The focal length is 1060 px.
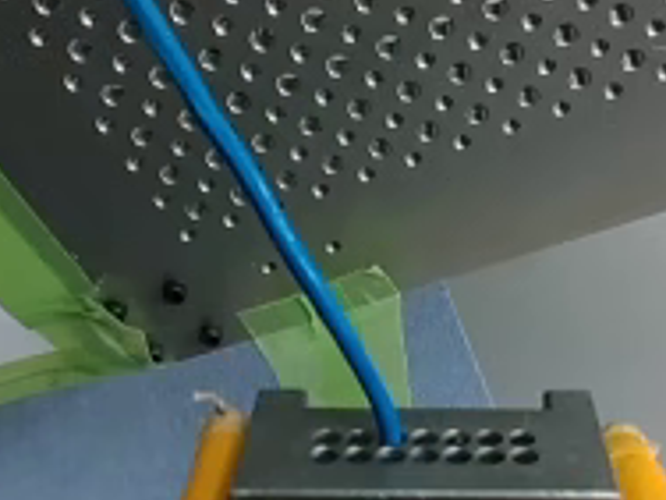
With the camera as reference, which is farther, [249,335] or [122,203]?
[249,335]

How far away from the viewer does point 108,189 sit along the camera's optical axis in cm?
43.1

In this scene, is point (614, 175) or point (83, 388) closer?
point (614, 175)

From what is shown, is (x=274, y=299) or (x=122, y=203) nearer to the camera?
(x=122, y=203)

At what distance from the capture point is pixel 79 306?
0.47 meters

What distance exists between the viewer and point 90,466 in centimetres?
64.0

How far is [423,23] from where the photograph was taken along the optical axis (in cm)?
37.8

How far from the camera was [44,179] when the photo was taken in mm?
427

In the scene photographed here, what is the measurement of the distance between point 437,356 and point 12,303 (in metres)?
0.26

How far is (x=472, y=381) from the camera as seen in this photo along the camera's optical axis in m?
0.65

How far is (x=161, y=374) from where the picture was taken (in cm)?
62.9

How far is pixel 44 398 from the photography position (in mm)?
629

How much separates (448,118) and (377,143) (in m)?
0.03

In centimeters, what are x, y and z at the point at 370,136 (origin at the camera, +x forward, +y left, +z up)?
(41.1, -1.4, 4.3)

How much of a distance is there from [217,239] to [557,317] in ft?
1.24

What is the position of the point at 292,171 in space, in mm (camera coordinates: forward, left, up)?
(423, 16, 31)

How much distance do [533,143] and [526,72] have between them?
33mm

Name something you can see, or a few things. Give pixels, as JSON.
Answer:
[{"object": "blue cable", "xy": [203, 111]}]
